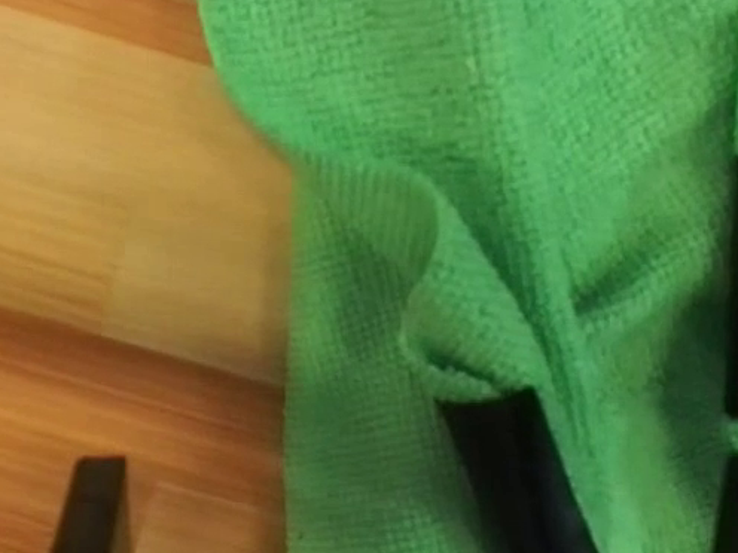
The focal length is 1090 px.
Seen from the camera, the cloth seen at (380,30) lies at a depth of 19.3 cm.
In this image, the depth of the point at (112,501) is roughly 13.6 cm.
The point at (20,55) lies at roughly 21.0 cm from the camera.
